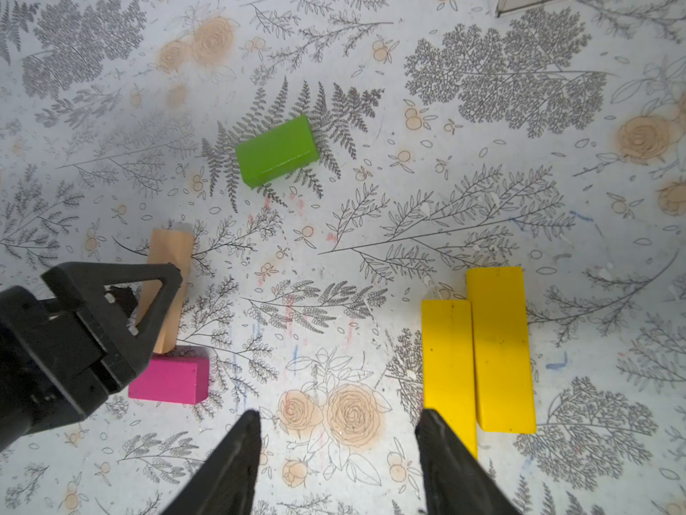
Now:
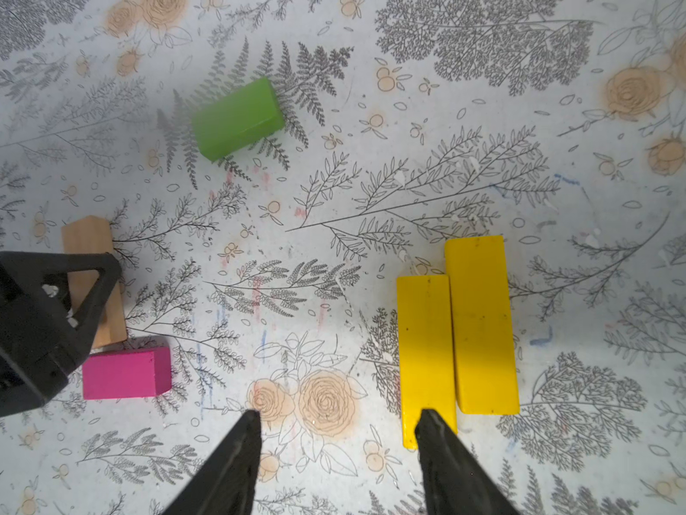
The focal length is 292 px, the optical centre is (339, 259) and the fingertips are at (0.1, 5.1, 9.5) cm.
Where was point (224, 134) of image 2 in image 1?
[265, 165]
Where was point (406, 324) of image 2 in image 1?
[430, 344]
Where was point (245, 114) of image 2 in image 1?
[285, 148]
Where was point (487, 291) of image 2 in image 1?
[507, 316]
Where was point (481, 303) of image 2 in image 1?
[501, 328]
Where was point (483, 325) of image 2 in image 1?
[502, 348]
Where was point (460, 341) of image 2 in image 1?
[480, 363]
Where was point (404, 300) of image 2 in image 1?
[428, 322]
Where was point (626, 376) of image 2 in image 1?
[637, 402]
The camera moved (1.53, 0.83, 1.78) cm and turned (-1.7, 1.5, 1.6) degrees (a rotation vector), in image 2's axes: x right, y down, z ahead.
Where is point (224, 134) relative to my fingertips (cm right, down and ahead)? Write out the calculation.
Same point in image 1: (265, 165)
Lens distortion: small
With the camera's turn undone = (265, 165) rotated by (1.7, -1.5, -1.6) degrees = (253, 157)
Disparity in x = 253 - 224 = 29 px
Pixels from centre = 253 - 339 = -86 px
Depth = (focal length · move right - pixels from centre · move ahead) / disparity = (292 · 1.53 - (-86) · 1.78) / 29 = (446.76 - (-153.08)) / 29 = 599.84 / 29 = 20.7 cm
Right of the camera ≈ -8.2 cm
Down from the camera ≈ -8.3 cm
Offset = (right, down, depth) - fingertips = (-8.2, -8.3, 20.7) - (0.1, 5.1, 9.5) = (-8.3, -13.4, 11.2) cm
Between the fingers? no
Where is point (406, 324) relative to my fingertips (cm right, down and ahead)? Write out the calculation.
Same point in image 1: (430, 344)
Lens distortion: small
With the camera's turn undone = (430, 344) rotated by (1.7, -1.5, -1.6) degrees = (423, 332)
Disparity in x = 423 - 406 = 17 px
Pixels from centre = 423 - 339 = 84 px
Depth = (focal length · move right - pixels from centre · move ahead) / disparity = (292 · 1.53 - 84 · 1.78) / 17 = (446.76 - 149.52) / 17 = 297.24 / 17 = 17.5 cm
Right of the camera ≈ 4.0 cm
Down from the camera ≈ 3.6 cm
Offset = (right, down, depth) - fingertips = (4.0, 3.6, 17.5) - (0.1, 5.1, 9.5) = (3.9, -1.5, 8.0) cm
Between the fingers? no
